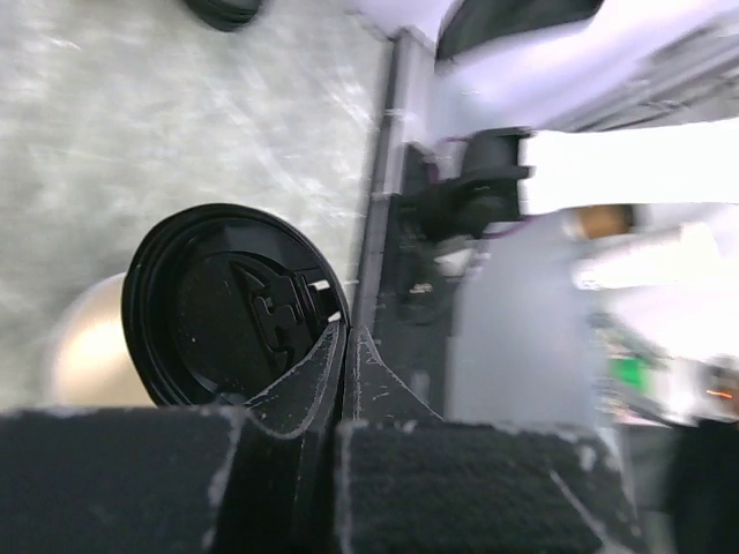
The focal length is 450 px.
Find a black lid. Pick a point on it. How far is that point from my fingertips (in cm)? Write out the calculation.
Where the fingertips would meet: pixel (350, 333), depth ≈ 14.9 cm
Black lid: pixel (232, 294), depth ≈ 16.8 cm
Ahead = object depth - fingertip depth = 16.8 - 14.9 = 1.9 cm
Right of the fingertips ≈ -4.4 cm
Down from the fingertips ≈ -1.2 cm
Straight-line distance = sqrt(ahead^2 + right^2 + down^2) = sqrt(1.9^2 + (-4.4)^2 + (-1.2)^2) = 4.9 cm
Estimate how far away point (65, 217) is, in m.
0.294
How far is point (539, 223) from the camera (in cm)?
75.3
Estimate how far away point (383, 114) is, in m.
0.547
